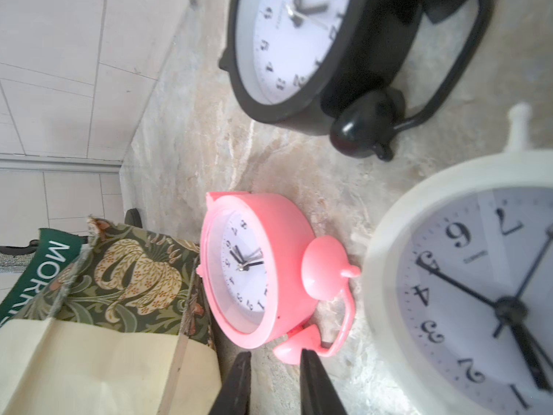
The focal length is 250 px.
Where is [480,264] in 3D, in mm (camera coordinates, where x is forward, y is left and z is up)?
(78, -66, -17)

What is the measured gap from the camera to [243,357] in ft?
0.278

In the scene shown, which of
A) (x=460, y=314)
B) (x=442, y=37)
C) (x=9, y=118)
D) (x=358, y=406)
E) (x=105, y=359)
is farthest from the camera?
(x=9, y=118)

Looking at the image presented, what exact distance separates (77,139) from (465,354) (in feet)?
2.585

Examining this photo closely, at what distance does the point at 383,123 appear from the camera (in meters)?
0.118

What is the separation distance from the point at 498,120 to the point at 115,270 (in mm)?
293

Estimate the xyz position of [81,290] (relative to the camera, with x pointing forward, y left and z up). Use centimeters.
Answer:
(21.2, 17.0, -6.8)

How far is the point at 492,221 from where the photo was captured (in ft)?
0.244

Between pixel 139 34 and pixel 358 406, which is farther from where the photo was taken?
pixel 139 34

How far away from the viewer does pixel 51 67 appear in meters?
0.403

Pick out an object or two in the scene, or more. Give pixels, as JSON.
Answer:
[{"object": "pink clock", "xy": [259, 269]}]

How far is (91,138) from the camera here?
614mm

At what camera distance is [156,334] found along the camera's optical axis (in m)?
0.215

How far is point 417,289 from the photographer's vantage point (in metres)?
0.092

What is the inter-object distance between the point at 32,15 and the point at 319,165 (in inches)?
16.72

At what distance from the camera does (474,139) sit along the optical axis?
0.330 feet

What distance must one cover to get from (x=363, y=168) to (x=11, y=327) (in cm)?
28.7

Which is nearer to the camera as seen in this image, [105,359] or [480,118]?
[480,118]
